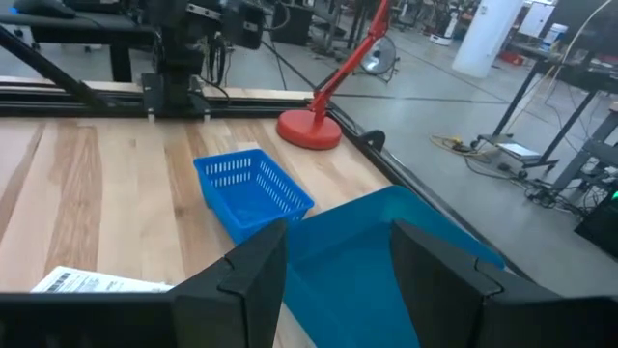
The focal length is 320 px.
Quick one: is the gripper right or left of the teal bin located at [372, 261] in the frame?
left
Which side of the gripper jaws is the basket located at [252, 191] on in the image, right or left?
left
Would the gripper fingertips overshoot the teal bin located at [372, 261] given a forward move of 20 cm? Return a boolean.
false
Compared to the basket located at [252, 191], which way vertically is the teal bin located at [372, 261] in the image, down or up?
down
